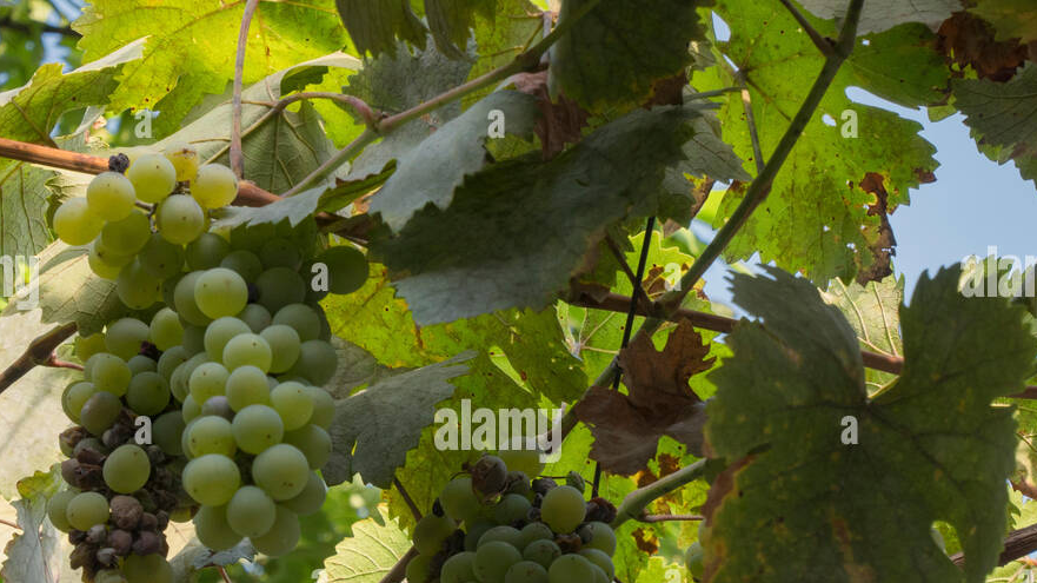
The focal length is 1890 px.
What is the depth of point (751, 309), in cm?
63.6
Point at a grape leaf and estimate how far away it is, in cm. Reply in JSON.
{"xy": [858, 470], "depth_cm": 65.8}
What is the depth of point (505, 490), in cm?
73.1
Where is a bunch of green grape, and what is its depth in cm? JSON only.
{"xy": [203, 357], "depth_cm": 65.8}
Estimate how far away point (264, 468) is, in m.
0.622
